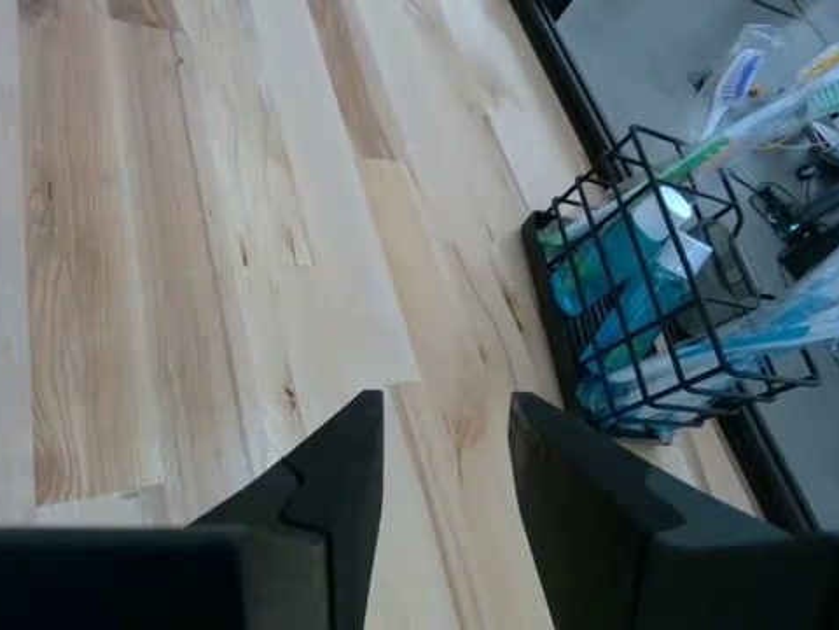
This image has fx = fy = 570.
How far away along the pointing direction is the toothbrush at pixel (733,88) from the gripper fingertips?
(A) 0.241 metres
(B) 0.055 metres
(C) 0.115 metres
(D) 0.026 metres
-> (A) 0.241 metres
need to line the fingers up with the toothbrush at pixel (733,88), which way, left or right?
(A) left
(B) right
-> (B) right
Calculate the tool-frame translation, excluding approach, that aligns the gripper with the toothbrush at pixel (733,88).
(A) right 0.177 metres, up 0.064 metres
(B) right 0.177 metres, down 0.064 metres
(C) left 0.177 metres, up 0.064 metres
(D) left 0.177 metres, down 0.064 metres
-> (A) right 0.177 metres, up 0.064 metres
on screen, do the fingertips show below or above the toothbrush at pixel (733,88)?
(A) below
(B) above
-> (A) below
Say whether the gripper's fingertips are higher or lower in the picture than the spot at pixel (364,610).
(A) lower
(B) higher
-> (B) higher
